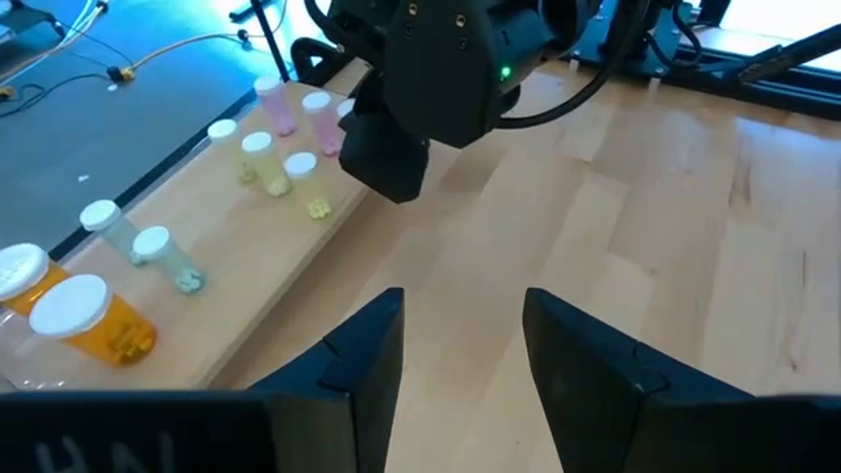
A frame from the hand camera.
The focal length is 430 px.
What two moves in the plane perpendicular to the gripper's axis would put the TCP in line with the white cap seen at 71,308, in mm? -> Left: 241 millimeters, down: 80 millimeters.
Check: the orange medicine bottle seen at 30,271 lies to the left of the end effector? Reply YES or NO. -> YES.
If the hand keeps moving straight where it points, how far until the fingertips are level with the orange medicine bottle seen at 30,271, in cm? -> 17.3 centimeters.
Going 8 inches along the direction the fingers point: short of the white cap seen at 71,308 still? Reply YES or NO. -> NO.
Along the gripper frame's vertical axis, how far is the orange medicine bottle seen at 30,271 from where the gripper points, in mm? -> Down: 66 millimeters.
